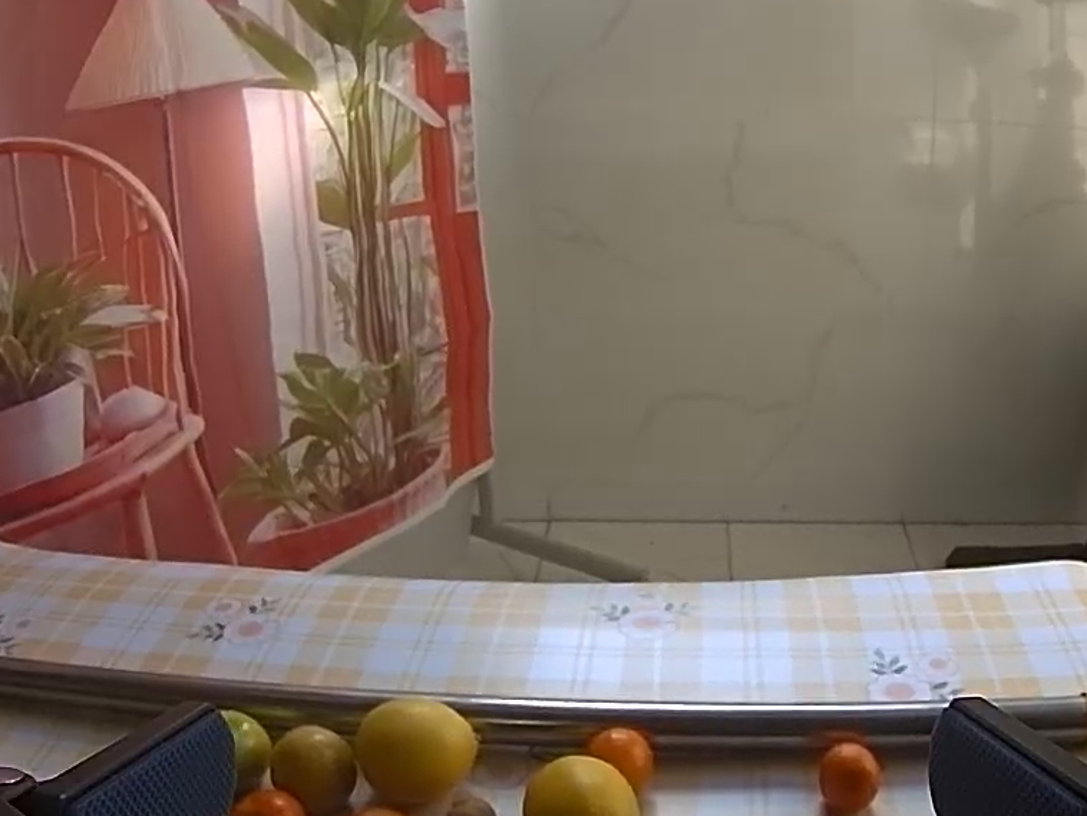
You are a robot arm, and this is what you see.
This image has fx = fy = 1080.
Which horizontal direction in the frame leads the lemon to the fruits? Left
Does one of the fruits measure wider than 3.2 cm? Yes
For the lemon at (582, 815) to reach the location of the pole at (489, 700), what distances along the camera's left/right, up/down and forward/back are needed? 5.3 cm left, 3.2 cm up, 10.4 cm forward
